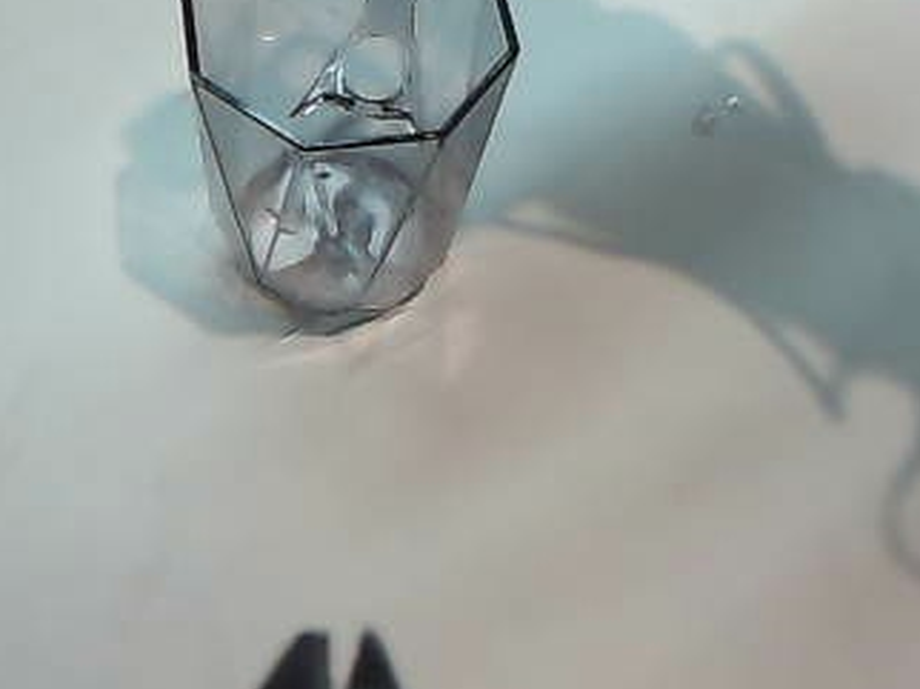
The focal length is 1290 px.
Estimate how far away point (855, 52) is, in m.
0.456
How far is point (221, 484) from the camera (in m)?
0.345
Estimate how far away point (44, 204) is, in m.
0.385
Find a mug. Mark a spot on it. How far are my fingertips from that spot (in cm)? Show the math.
Where the fingertips would meet: pixel (338, 686), depth ~ 9.5 cm
Mug: pixel (352, 107), depth ~ 39.2 cm
Ahead = object depth - fingertip depth = 39.2 - 9.5 = 29.7 cm
Right of the fingertips ~ -2.5 cm
Down from the fingertips ~ -5.6 cm
Distance = sqrt(ahead**2 + right**2 + down**2) = sqrt(29.7**2 + (-2.5)**2 + (-5.6)**2) = 30.3 cm
